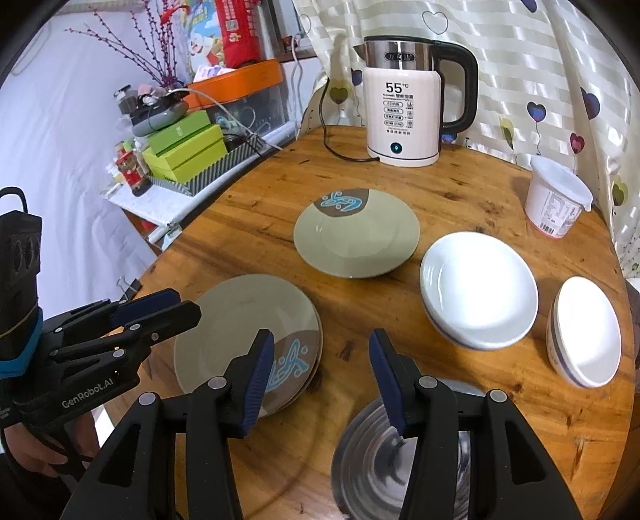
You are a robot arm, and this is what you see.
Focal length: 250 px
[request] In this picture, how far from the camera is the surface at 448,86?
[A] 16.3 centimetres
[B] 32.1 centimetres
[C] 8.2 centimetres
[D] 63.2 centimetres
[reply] [B] 32.1 centimetres
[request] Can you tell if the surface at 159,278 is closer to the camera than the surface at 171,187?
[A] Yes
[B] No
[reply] [A] Yes
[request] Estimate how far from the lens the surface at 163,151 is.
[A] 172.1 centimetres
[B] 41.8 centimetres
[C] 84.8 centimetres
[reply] [B] 41.8 centimetres
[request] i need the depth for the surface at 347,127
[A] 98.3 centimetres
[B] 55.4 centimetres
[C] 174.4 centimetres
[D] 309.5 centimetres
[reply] [B] 55.4 centimetres
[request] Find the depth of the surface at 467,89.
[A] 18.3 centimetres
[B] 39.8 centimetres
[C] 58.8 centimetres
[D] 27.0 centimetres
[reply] [D] 27.0 centimetres
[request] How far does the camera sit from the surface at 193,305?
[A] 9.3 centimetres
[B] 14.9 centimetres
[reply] [B] 14.9 centimetres
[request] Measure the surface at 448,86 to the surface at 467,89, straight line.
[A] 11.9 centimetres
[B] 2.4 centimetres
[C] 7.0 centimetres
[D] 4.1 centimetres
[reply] [C] 7.0 centimetres
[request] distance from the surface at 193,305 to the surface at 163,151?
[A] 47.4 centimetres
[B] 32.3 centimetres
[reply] [A] 47.4 centimetres
